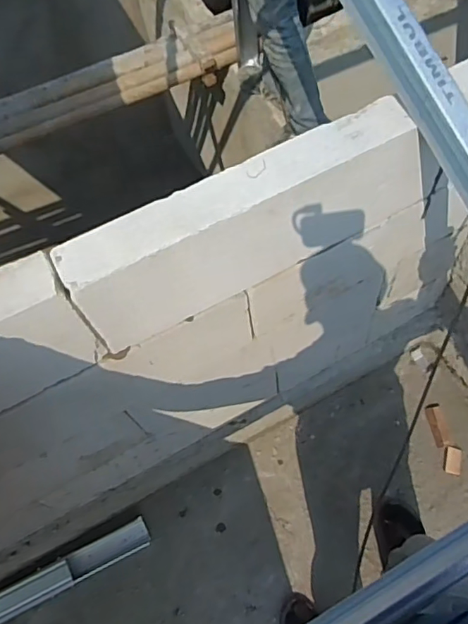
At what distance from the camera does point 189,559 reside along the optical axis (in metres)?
1.371

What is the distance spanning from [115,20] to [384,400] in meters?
2.253

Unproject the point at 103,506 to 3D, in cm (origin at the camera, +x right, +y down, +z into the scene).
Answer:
(-32.4, 48.8, 128.4)

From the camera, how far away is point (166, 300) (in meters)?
0.743

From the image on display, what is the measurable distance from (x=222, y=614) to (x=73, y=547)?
1.408 ft

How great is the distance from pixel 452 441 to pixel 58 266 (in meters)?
1.228

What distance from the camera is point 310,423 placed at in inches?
58.47

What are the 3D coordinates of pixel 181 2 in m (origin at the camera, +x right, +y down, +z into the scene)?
(-0.213, -1.274, 2.131)

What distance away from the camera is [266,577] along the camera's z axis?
1339 millimetres

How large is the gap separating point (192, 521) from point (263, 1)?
1.429 meters

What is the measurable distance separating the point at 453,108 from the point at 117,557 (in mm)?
1318

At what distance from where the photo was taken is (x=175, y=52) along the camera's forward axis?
186.6cm

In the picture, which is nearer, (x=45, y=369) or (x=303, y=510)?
(x=45, y=369)

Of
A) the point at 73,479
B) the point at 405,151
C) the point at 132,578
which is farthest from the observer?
the point at 132,578

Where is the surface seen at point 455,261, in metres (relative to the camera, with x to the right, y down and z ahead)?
(0.532, -0.121, 1.193)

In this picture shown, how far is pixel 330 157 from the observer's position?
2.212 ft

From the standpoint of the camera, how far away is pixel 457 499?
4.468 ft

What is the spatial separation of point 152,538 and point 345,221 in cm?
104.0

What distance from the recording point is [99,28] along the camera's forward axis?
2.568m

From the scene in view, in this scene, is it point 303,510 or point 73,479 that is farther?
point 303,510

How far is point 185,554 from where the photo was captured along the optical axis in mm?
1376

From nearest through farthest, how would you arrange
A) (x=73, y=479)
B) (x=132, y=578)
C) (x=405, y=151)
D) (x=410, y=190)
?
(x=405, y=151) → (x=410, y=190) → (x=73, y=479) → (x=132, y=578)

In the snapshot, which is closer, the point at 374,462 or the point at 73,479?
the point at 73,479
